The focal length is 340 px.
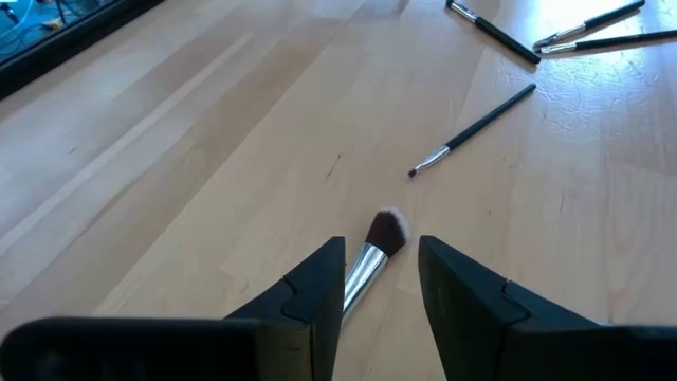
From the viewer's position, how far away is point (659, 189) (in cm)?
20.3

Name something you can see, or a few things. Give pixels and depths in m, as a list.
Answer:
- pinkish tuft (384, 230): 0.185 m

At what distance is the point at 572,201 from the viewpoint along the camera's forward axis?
20.1cm

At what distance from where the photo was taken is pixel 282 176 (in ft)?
0.745

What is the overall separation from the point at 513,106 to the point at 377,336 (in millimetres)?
198

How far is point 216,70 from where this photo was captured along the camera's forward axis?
0.312 m

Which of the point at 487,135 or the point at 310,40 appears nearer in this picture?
the point at 487,135

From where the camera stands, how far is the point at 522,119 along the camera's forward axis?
24.7 cm

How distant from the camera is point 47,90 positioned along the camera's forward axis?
31.1cm

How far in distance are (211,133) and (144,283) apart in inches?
4.68

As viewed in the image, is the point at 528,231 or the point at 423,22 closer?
the point at 528,231

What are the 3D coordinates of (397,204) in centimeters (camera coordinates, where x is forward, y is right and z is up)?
(20.7, 3.4, -0.7)

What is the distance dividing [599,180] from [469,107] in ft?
0.321

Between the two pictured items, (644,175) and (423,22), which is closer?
(644,175)

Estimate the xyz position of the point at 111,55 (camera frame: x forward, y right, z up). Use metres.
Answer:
(0.344, -0.233, 0.140)

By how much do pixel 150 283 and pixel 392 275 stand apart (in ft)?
0.430

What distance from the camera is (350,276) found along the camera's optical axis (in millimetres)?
171

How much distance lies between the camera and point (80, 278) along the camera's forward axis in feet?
0.620
